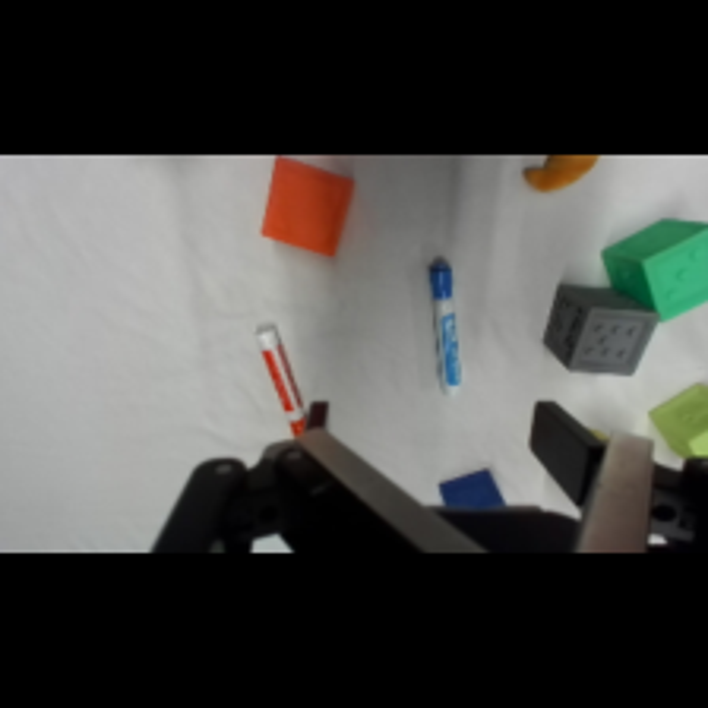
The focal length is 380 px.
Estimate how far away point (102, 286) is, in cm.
33.7
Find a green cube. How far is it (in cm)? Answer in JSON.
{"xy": [662, 260], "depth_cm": 26.9}
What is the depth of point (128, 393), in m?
0.375
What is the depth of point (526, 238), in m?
0.326
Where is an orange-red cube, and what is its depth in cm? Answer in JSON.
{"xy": [308, 207], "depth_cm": 26.2}
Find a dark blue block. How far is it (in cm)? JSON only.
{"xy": [469, 491], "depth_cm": 39.0}
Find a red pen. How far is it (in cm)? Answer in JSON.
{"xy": [279, 377], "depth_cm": 35.5}
